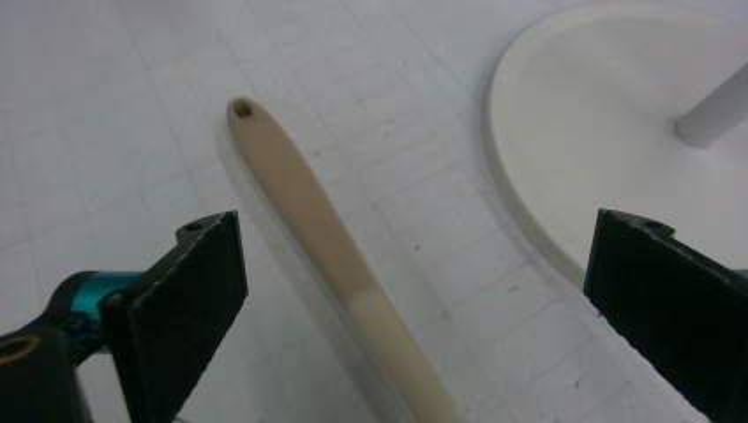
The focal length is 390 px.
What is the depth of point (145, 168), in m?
0.185
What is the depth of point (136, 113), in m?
0.201
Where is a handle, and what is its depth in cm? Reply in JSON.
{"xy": [270, 155], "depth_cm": 17.3}
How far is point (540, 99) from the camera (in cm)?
19.7
